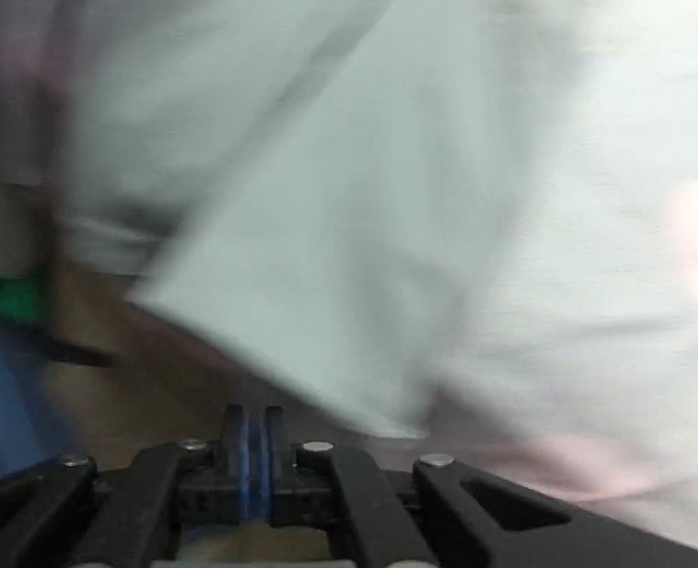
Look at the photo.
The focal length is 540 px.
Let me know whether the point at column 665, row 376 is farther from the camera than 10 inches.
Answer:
No
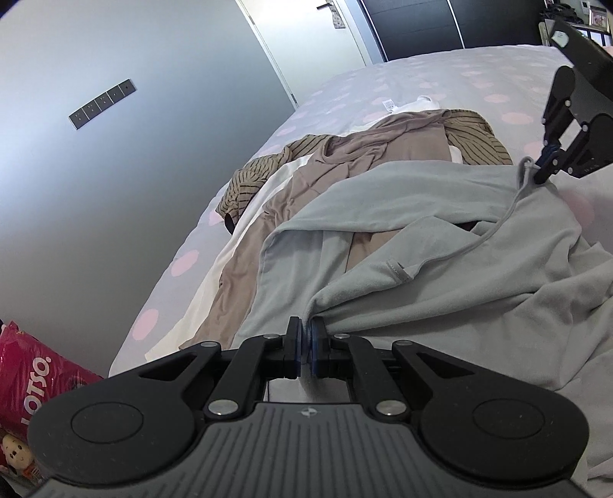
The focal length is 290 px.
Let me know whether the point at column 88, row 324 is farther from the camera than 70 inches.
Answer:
No
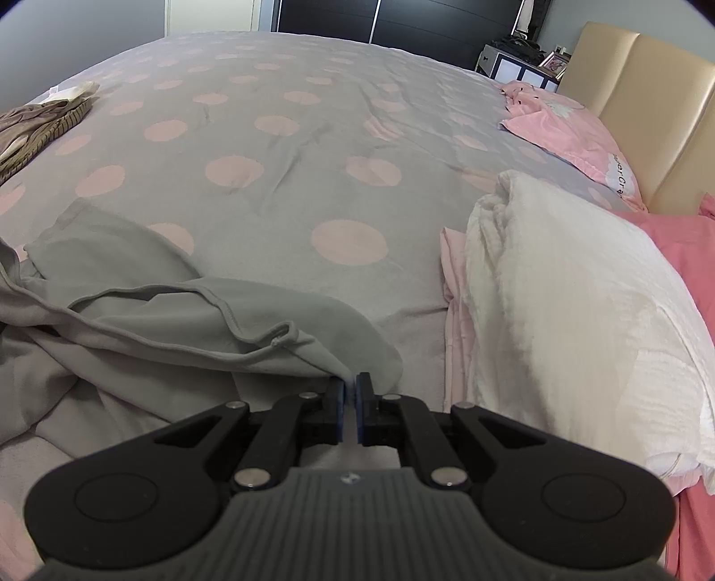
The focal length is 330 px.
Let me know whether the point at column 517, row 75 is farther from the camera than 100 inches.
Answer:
No
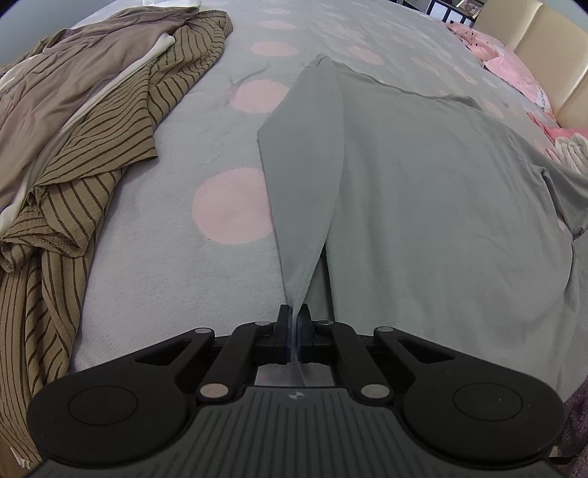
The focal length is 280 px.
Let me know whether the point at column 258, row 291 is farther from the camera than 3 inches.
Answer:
Yes
